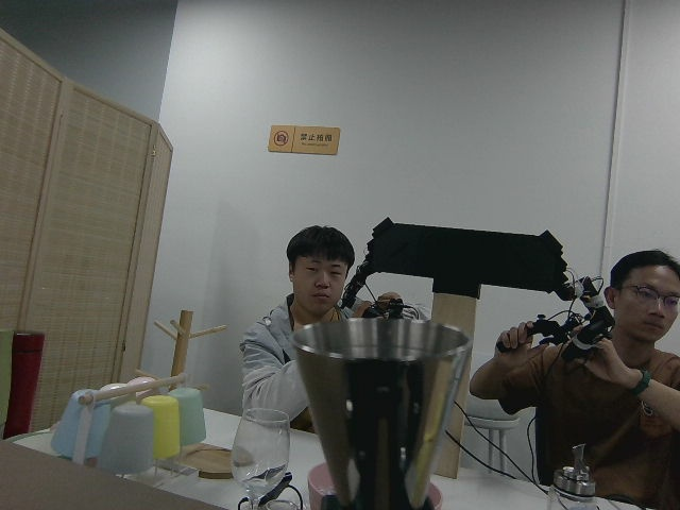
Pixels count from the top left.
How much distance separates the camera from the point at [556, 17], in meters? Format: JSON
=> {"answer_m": 2.361}
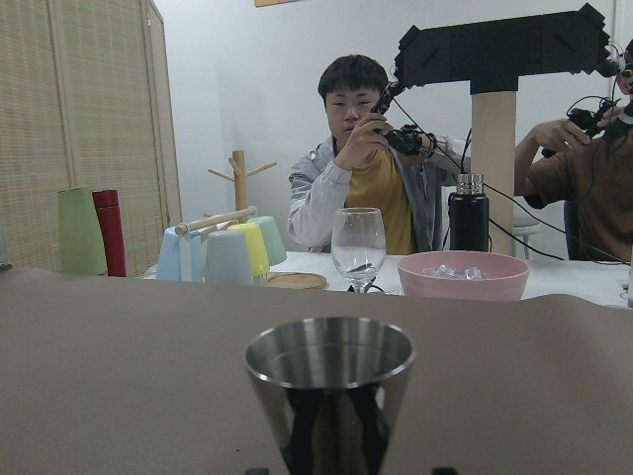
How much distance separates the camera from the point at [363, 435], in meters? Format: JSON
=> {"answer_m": 0.113}
